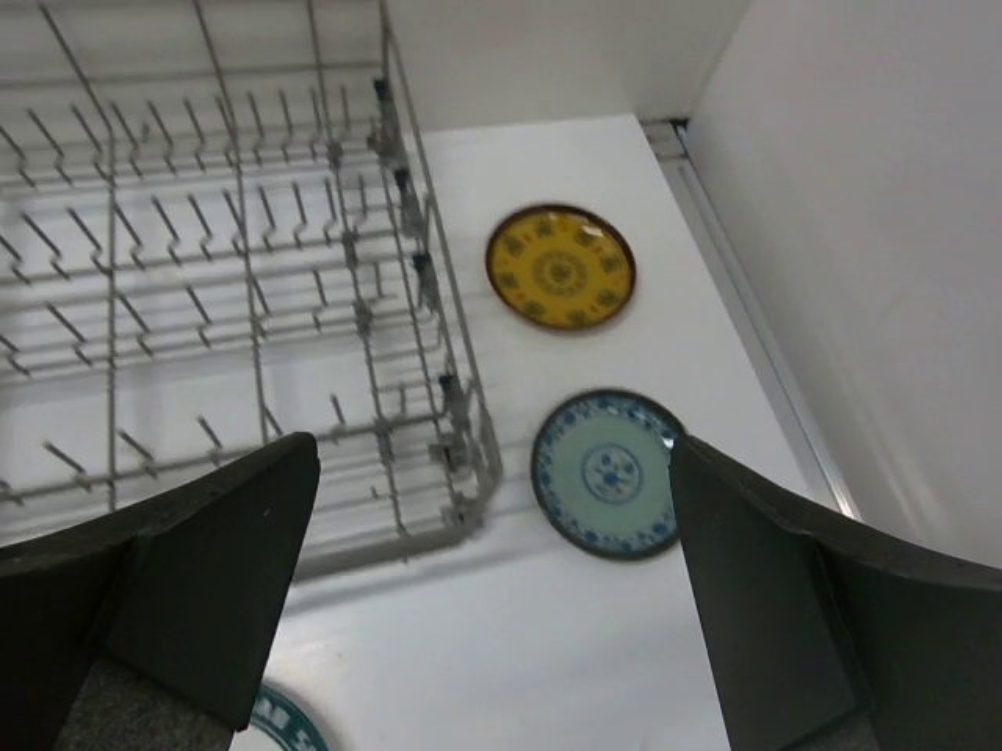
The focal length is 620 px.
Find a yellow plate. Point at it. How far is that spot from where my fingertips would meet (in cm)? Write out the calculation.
Where the fingertips would meet: pixel (490, 450), depth ≈ 14.9 cm
Yellow plate: pixel (561, 266), depth ≈ 61.9 cm
Ahead = object depth - fingertip depth = 61.9 - 14.9 = 47.0 cm
Right of the fingertips ≈ 5.3 cm
Down from the fingertips ≈ -12.4 cm
Total distance = √(ahead² + right² + down²) = √(47.0² + 5.3² + (-12.4)²) = 48.9 cm
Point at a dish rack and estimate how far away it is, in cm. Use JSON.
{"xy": [227, 277], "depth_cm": 54.3}
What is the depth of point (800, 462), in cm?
56.8
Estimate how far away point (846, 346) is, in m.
0.58
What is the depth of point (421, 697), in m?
0.44
